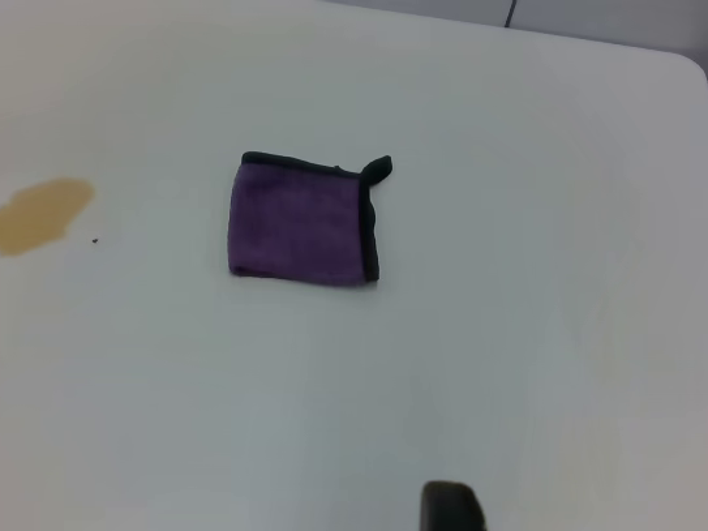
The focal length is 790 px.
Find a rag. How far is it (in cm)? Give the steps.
Location: (299, 236)
Edge pixels: (229, 209), (375, 222)
Span in pixels = √((375 - 229)² + (222 - 209)²) = 147 px
True span ≈ 11.2 cm
Distance = focal length × true span / span in pixels = 790 × 11.2 / 147 = 60.2 cm
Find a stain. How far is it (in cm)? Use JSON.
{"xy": [34, 215], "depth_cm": 60.4}
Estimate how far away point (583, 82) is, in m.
0.743
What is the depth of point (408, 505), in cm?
49.9
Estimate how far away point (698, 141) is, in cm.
71.0
